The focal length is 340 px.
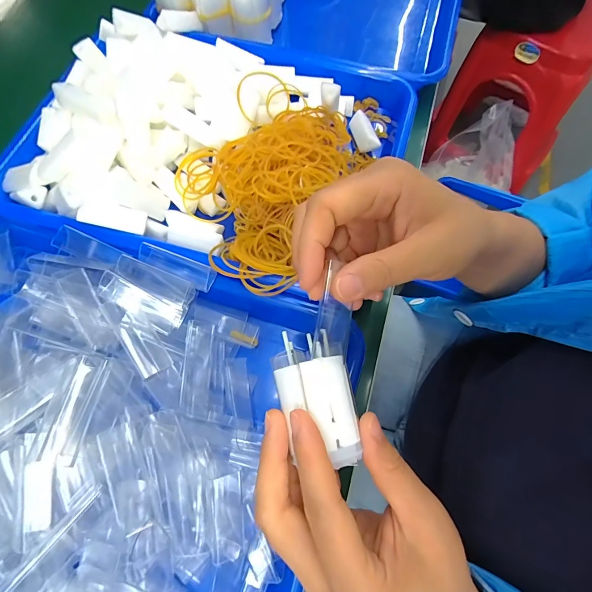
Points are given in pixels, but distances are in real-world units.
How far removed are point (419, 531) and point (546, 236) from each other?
0.22 metres

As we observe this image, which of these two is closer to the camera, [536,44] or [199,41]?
[199,41]

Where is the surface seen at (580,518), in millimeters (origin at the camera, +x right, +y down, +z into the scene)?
(147, 115, 164)

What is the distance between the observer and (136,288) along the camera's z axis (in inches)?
10.46

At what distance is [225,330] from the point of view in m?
0.27

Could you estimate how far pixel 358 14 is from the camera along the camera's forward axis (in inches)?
18.69

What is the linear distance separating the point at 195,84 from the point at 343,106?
0.14 meters

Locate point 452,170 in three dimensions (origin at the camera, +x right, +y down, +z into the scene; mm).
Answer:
(518, -406, 1138)

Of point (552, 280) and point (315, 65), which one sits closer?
point (552, 280)

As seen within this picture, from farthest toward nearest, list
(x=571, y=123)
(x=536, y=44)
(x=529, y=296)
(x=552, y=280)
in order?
(x=571, y=123) → (x=536, y=44) → (x=552, y=280) → (x=529, y=296)

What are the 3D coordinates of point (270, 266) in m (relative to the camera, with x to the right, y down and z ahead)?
(-0.018, -0.020, 0.259)

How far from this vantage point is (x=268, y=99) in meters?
0.32

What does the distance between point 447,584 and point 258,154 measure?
0.994ft

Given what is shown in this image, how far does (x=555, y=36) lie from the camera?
0.92 m

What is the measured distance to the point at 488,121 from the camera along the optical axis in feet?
2.63

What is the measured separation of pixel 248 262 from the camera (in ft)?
0.85

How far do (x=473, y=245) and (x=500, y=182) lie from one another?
3.651ft

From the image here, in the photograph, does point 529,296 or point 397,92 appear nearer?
point 529,296

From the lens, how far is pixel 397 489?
0.530 ft

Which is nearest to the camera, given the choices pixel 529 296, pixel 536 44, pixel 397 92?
pixel 529 296

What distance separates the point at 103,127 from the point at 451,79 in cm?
119.0

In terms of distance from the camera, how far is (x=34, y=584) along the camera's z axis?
18.3 cm

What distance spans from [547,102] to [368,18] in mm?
812
